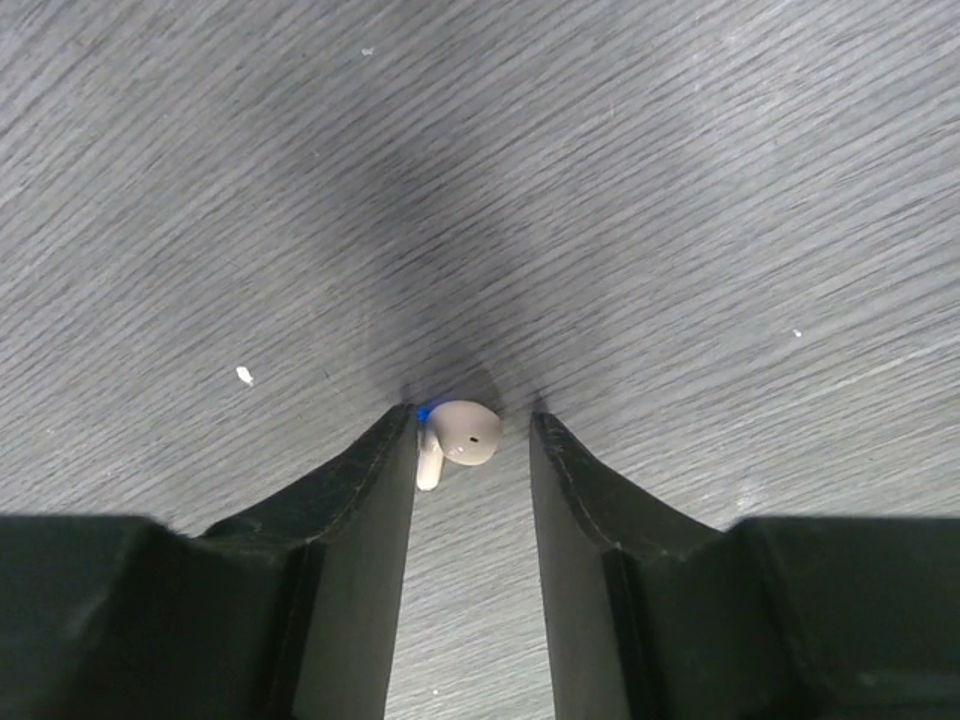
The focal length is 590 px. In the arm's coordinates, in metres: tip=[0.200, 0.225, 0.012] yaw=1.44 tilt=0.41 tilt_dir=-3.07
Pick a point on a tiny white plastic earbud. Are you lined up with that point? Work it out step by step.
Tiny white plastic earbud: at (461, 431)
Spot straight below the gripper: (471, 429)
Error right in the image ≈ -0.003 m
Error up in the image ≈ 0.000 m
Image right, in the arm's axes = (cos(yaw), sin(yaw)) = (cos(1.44), sin(1.44)) = (0.130, 0.991)
Image up, in the arm's axes = (-sin(yaw), cos(yaw)) = (-0.991, 0.130)
Move = error right · image right + error up · image up = -0.003 · (0.130, 0.991) + 0.000 · (-0.991, 0.130) = (0.000, -0.003) m
Target = tip + move = (0.200, 0.225) + (0.000, -0.003) = (0.200, 0.222) m
Distance to move = √(0.000² + (-0.003)²) = 0.003 m
Lined up (within 0.02 m)? 0.003 < 0.02, so yes
